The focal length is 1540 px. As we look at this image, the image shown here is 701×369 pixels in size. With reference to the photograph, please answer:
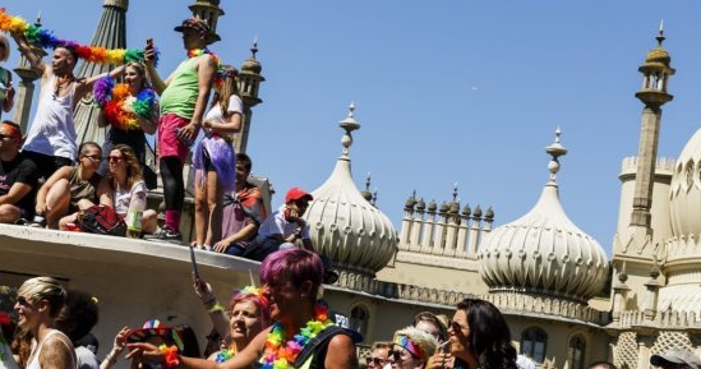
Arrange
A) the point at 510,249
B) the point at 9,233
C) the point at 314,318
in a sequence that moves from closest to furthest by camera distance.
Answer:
the point at 314,318
the point at 9,233
the point at 510,249

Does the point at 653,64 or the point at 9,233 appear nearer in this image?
the point at 9,233

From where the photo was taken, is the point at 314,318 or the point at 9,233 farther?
the point at 9,233

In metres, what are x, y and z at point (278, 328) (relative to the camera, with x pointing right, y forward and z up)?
(-0.28, 5.99, -0.56)

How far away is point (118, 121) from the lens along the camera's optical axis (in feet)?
36.7

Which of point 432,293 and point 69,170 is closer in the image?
point 69,170

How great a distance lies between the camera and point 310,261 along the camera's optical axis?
595cm

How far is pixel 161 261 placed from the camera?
9807 mm

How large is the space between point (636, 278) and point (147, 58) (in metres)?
31.4

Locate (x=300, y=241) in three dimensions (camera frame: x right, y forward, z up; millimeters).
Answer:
(-386, 11886, -445)

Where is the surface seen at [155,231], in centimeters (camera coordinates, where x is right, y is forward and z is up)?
(-134, 1055, -32)

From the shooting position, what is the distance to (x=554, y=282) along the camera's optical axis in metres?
40.2

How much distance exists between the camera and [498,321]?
255 inches

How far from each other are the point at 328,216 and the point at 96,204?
101ft

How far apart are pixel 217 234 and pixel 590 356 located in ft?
100.0

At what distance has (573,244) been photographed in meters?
40.5

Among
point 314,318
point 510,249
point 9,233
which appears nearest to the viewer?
point 314,318

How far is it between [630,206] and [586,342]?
457cm

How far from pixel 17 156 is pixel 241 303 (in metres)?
4.56

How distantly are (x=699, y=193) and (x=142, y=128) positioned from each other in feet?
98.2

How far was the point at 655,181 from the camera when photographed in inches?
1677

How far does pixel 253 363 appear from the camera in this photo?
19.9 ft

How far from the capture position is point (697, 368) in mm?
7986
